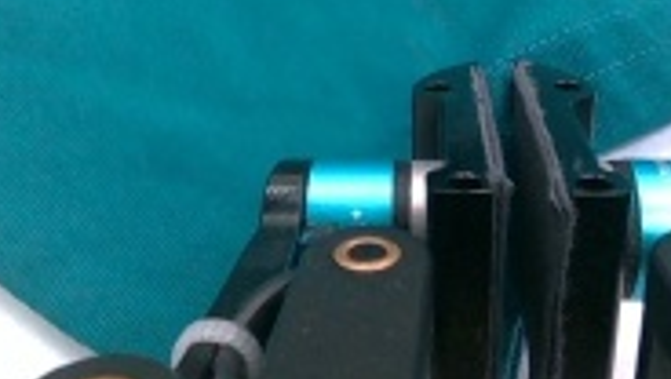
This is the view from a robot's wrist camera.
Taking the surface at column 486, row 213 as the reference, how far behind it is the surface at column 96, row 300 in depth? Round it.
4 cm
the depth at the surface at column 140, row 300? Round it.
11 cm
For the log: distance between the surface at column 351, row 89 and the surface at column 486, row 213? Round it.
4 cm
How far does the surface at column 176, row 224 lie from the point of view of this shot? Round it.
12 cm
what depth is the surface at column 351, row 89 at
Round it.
12 cm
